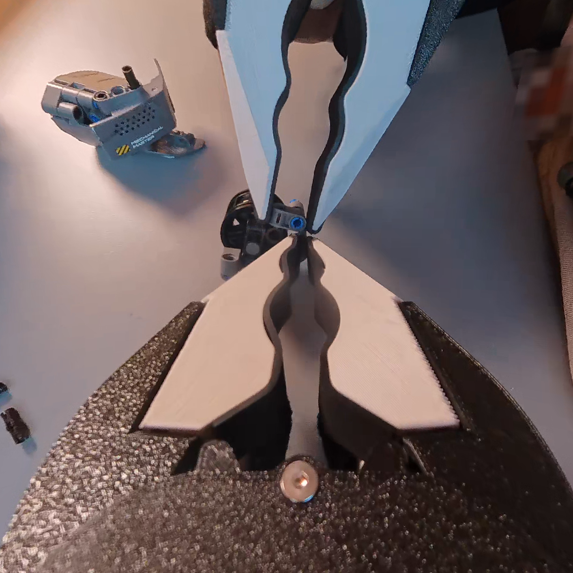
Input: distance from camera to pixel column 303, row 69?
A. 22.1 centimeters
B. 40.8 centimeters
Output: A
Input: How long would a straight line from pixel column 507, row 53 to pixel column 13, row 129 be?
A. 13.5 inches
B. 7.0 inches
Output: A
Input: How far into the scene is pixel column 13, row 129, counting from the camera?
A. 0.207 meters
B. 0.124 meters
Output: A
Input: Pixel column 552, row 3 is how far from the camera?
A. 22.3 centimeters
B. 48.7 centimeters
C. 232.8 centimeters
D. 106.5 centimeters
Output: A
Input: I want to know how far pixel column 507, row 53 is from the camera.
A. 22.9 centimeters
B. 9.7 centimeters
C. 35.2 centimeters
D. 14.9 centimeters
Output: A
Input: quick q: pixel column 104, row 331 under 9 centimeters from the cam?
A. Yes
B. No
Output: B
